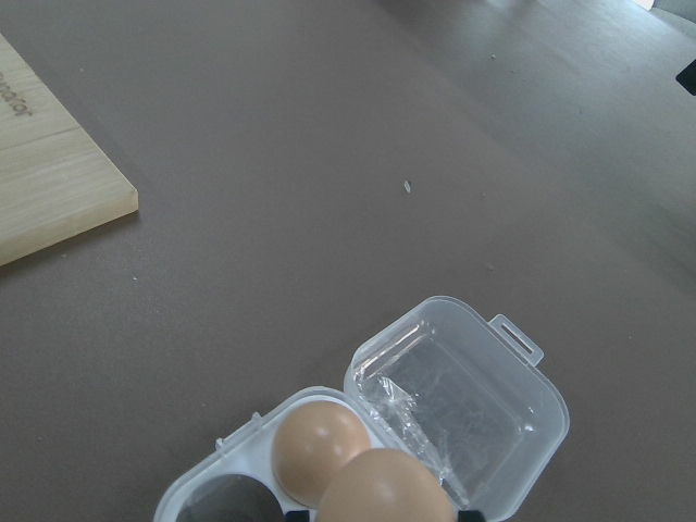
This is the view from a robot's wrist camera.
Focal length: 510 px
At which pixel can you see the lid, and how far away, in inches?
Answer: (x=462, y=408), 11.4 inches
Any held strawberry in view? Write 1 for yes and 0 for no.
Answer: 0
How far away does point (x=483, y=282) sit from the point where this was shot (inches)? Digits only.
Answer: 14.2
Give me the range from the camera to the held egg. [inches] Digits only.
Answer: 5.9
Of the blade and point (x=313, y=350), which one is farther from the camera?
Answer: Not in view
